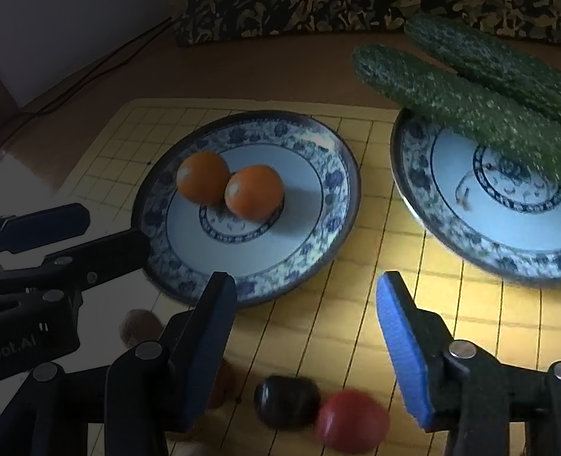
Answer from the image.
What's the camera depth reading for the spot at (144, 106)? 33.0 centimeters
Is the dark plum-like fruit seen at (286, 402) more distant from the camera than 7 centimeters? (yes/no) yes
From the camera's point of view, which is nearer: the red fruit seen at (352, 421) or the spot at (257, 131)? the red fruit seen at (352, 421)
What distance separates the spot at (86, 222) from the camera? 18.3 centimeters
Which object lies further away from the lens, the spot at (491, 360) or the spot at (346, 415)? the spot at (346, 415)
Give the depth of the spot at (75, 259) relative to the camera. 12.4 centimeters
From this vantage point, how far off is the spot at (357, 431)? 12.5 centimeters
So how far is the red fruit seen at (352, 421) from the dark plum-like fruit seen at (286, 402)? 3.0 centimeters
